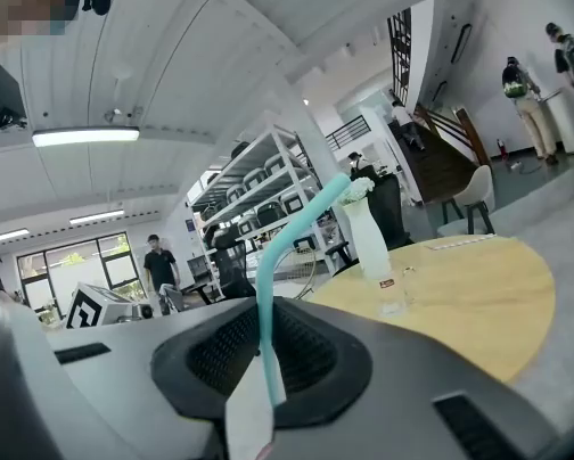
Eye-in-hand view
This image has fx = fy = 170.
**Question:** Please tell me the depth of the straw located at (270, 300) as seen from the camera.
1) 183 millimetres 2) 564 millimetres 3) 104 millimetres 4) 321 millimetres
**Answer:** 3)

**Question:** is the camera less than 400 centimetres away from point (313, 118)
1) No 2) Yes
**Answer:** 2)

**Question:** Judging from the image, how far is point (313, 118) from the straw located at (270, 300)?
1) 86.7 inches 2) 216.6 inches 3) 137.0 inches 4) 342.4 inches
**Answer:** 1)

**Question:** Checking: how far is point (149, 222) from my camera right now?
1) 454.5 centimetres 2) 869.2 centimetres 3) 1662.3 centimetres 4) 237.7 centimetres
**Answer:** 1)

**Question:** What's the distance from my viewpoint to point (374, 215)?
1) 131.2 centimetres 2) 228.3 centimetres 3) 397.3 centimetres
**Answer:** 1)

